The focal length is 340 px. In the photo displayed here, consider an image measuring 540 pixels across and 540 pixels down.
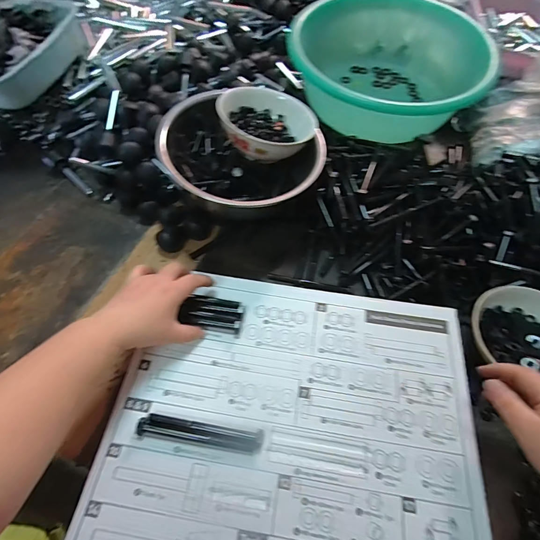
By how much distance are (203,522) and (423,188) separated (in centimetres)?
49.8

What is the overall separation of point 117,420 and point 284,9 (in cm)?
92.3

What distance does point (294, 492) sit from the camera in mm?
331

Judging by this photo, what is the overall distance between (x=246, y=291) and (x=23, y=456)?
27.1 centimetres

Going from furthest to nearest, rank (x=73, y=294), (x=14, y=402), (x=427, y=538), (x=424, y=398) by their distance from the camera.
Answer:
(x=73, y=294), (x=424, y=398), (x=427, y=538), (x=14, y=402)

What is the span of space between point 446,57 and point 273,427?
0.745 meters

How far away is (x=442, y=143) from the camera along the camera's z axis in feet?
2.267

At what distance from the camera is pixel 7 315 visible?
17.95 inches

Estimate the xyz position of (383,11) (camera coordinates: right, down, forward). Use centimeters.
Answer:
(23.4, -53.4, 71.1)

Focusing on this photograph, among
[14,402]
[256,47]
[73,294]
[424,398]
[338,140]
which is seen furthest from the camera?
[256,47]

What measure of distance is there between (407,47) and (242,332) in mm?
706

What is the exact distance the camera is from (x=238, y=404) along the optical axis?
373 mm

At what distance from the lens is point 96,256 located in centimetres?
51.1

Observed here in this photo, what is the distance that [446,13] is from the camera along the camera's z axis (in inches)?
25.46

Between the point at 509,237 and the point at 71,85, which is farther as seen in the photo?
the point at 71,85

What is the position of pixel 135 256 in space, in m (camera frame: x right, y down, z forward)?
(-0.200, -0.020, 0.510)

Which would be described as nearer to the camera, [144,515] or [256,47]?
[144,515]

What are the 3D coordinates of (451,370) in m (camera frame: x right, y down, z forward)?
(0.210, 0.116, 0.398)

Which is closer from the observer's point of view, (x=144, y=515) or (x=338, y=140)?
(x=144, y=515)

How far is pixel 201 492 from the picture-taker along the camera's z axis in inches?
12.97

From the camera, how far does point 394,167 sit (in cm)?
52.6

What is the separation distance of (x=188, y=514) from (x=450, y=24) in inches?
34.21

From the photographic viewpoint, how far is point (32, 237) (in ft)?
1.715
